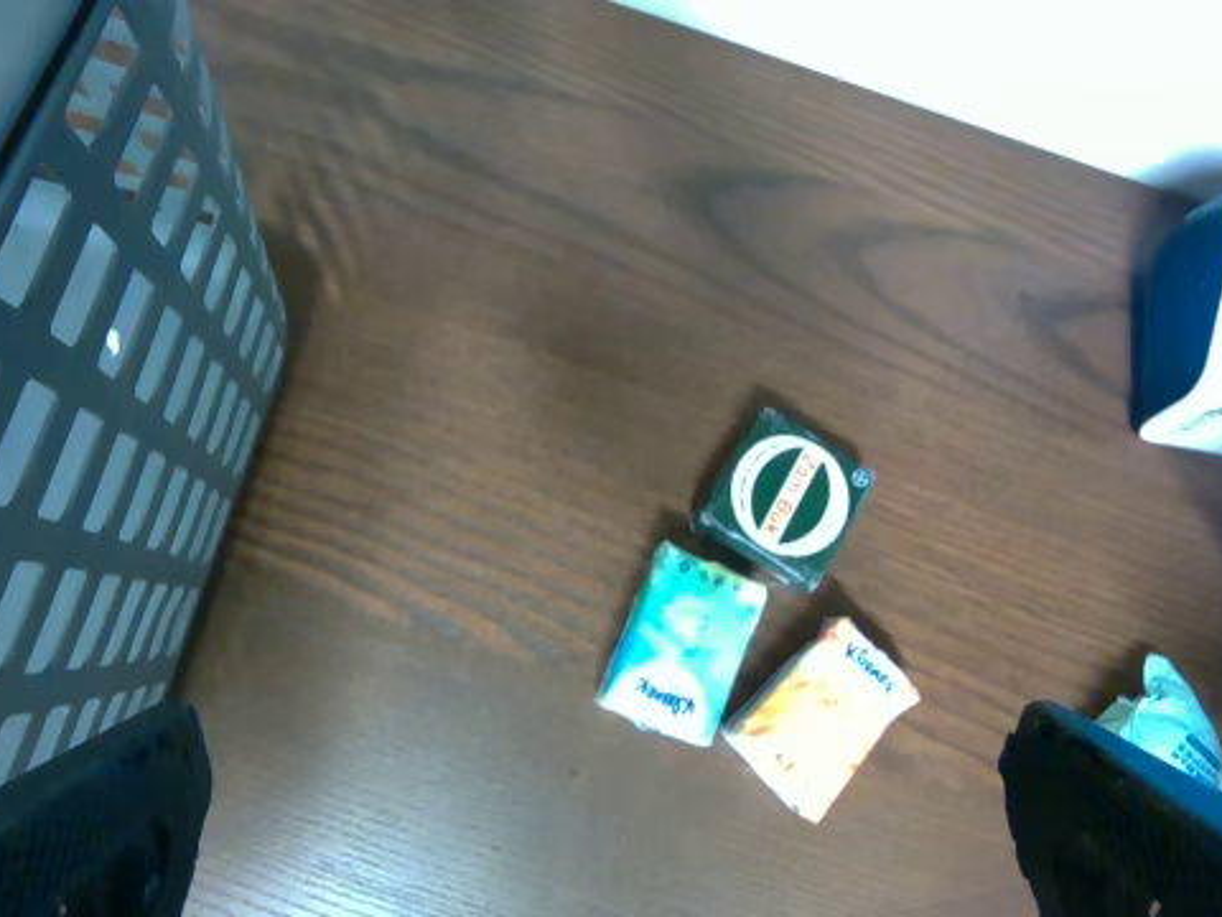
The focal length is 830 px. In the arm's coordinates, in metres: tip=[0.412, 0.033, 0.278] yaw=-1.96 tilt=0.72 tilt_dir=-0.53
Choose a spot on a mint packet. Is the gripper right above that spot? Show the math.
Mint packet: at (698, 607)
Going straight down, the gripper lands at: (515, 696)
Offset right in the picture ≈ 0.076 m
Offset up in the picture ≈ 0.039 m
Picture right, in the arm's axes = (cos(yaw), sin(yaw)) = (cos(-1.96), sin(-1.96)) = (-0.379, -0.925)
Picture up, in the arm's axes = (-sin(yaw), cos(yaw)) = (0.925, -0.379)
Move = offset right · picture right + offset up · picture up = 0.076 · (-0.379, -0.925) + 0.039 · (0.925, -0.379) = (0.007, -0.085) m
Goal = tip + move = (0.412, 0.033) + (0.007, -0.085) = (0.419, -0.052) m
Length of the move = √(0.007² + (-0.085)²) = 0.085 m
Lined up (within 0.02 m)? 0.085 ≥ 0.02, so no
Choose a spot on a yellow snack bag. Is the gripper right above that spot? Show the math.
Yellow snack bag: at (810, 724)
Going straight down, the gripper lands at: (515, 696)
Offset right in the picture ≈ 0.124 m
Offset up in the picture ≈ -0.011 m
Picture right, in the arm's axes = (cos(yaw), sin(yaw)) = (cos(-1.96), sin(-1.96)) = (-0.379, -0.925)
Picture up, in the arm's axes = (-sin(yaw), cos(yaw)) = (0.925, -0.379)
Move = offset right · picture right + offset up · picture up = 0.124 · (-0.379, -0.925) + (-0.011) · (0.925, -0.379) = (-0.057, -0.111) m
Goal = tip + move = (0.412, 0.033) + (-0.057, -0.111) = (0.355, -0.078) m
Length of the move = √((-0.057)² + (-0.111)²) = 0.125 m
Lined up (within 0.02 m)? 0.125 ≥ 0.02, so no
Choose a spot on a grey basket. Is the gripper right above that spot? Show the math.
Grey basket: at (36, 317)
Going straight down, the gripper lands at: (515, 696)
Offset right in the picture ≈ -0.105 m
Offset up in the picture ≈ 0.076 m
Picture right, in the arm's axes = (cos(yaw), sin(yaw)) = (cos(-1.96), sin(-1.96)) = (-0.379, -0.925)
Picture up, in the arm's axes = (-sin(yaw), cos(yaw)) = (0.925, -0.379)
Move = offset right · picture right + offset up · picture up = -0.105 · (-0.379, -0.925) + 0.076 · (0.925, -0.379) = (0.110, 0.068) m
Goal = tip + move = (0.412, 0.033) + (0.110, 0.068) = (0.522, 0.101) m
Length of the move = √(0.110² + 0.068²) = 0.129 m
Lined up (within 0.02 m)? 0.129 ≥ 0.02, so no
